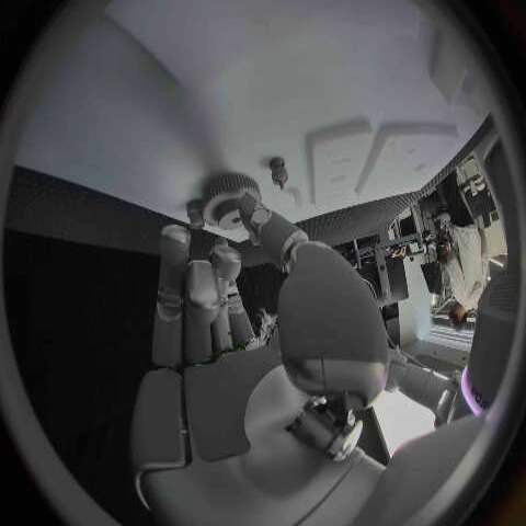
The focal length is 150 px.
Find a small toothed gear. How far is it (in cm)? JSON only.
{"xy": [221, 192], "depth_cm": 11.9}
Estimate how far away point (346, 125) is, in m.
0.078
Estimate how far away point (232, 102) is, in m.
0.062
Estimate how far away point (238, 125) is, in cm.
7.8
